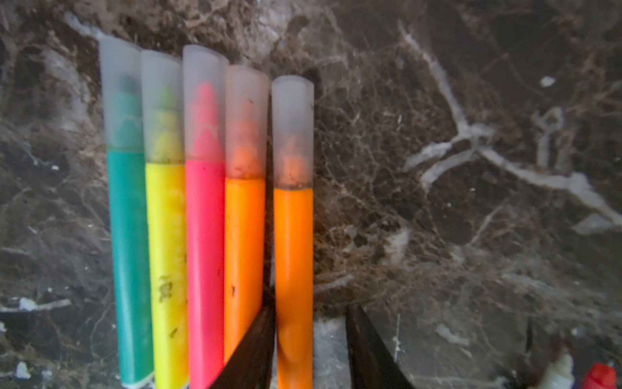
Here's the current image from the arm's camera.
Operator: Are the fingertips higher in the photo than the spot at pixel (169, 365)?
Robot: Yes.
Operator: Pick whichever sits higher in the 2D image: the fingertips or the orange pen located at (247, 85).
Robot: The orange pen located at (247, 85) is higher in the 2D image.
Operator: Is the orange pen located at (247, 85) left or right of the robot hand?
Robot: I'd say left.
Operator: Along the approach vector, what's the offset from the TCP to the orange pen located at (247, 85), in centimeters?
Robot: The orange pen located at (247, 85) is 2cm ahead.
